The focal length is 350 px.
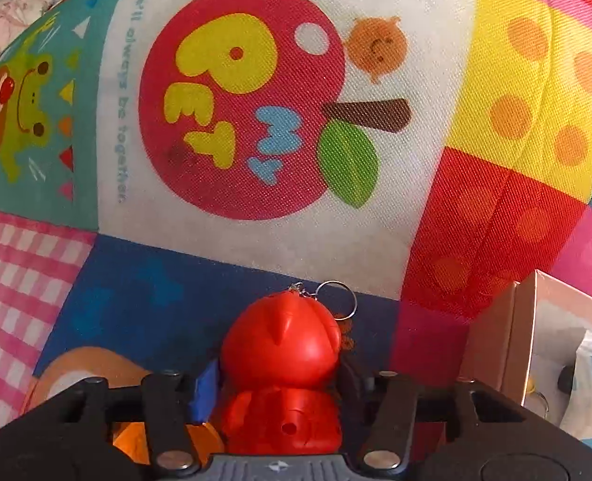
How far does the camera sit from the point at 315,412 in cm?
10.6

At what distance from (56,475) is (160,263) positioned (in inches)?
6.61

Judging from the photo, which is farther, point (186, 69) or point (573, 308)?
point (186, 69)

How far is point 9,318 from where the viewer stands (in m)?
0.175

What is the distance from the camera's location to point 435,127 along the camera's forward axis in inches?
6.08

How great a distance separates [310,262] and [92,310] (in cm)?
13.3

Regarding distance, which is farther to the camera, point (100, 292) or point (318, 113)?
point (100, 292)

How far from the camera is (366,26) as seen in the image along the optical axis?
140 mm

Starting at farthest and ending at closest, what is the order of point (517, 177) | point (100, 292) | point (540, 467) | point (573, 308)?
point (100, 292) > point (517, 177) > point (573, 308) > point (540, 467)

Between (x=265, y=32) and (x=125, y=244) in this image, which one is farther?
(x=125, y=244)

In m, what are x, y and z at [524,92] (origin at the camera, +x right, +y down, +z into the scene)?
(0.111, -0.074, 0.133)

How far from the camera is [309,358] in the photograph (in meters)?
0.112

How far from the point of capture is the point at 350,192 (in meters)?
0.181

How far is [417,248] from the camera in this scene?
0.189 meters

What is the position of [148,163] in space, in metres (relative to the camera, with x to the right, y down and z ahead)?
(-0.086, -0.047, 0.190)

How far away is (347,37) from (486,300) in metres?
0.164

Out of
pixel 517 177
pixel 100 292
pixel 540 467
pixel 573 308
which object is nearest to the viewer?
pixel 540 467

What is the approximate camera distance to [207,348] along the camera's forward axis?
17.2 cm

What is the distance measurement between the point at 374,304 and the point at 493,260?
0.077 meters

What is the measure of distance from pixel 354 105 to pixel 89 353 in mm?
193

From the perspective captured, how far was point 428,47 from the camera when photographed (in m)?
0.137

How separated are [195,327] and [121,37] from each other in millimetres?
176

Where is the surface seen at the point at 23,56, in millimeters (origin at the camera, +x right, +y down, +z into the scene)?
(-207, -152, 183)
